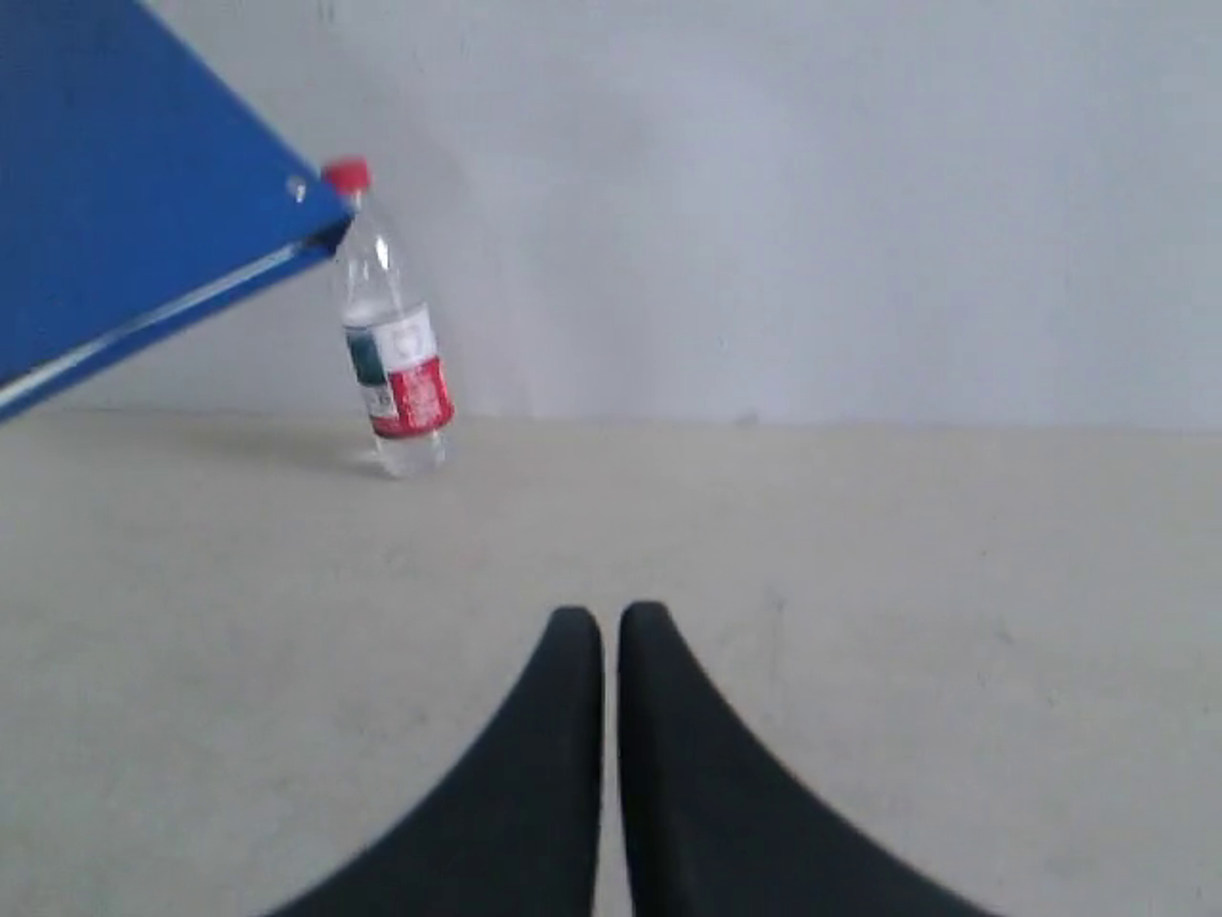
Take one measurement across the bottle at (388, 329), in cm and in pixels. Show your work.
Actual size ≈ 23.9 cm
Edge pixels: (345, 158), (424, 469)
Size in pixels = √((424 − 345)² + (469 − 158)²) = 321 px
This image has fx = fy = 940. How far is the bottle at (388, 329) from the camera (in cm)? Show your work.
Distance = focal length × actual size ÷ size in pixels = 940 × 23.9 ÷ 321 = 70.0 cm
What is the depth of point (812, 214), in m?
0.637
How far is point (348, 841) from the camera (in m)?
0.414
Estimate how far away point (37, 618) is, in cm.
63.6
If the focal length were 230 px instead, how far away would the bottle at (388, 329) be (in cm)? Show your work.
Distance = focal length × actual size ÷ size in pixels = 230 × 23.9 ÷ 321 = 17.1 cm
